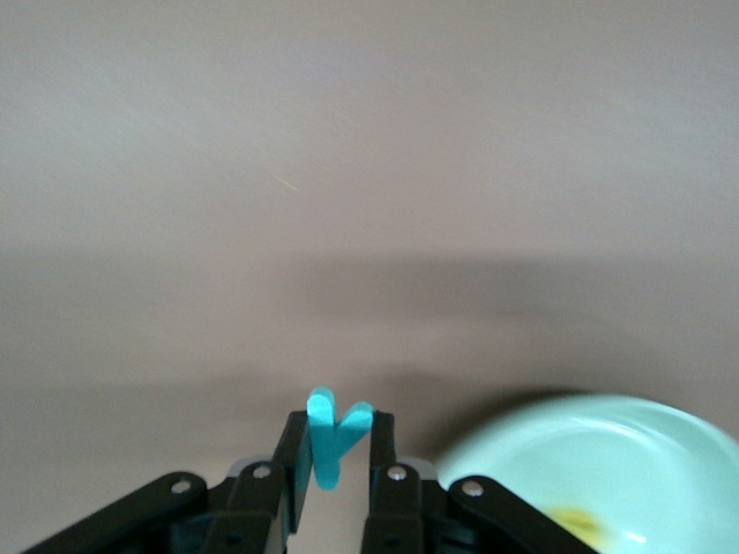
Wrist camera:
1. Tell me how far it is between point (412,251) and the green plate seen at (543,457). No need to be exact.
13 centimeters
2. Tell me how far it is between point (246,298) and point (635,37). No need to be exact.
22 centimeters
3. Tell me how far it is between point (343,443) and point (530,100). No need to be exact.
17 centimeters
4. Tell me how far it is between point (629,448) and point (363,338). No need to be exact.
15 centimeters
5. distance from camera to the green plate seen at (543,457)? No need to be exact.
23 centimeters
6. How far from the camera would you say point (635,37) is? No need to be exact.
21 centimeters
